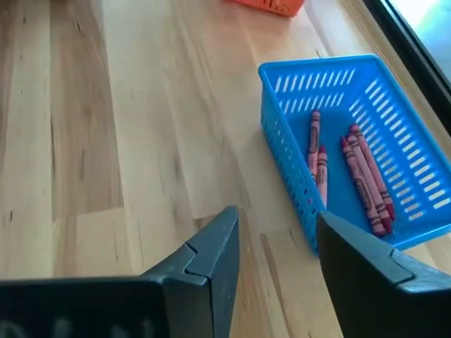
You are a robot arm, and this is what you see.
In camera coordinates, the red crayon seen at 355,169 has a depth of 25.7 cm.
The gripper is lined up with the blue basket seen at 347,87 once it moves 6.9 cm right and 2.8 cm up.
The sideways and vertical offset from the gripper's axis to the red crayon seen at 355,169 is 7.1 cm right and 3.5 cm down.
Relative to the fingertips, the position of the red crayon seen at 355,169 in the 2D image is higher.
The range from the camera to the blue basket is 27.4 cm.
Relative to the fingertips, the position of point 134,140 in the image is higher.
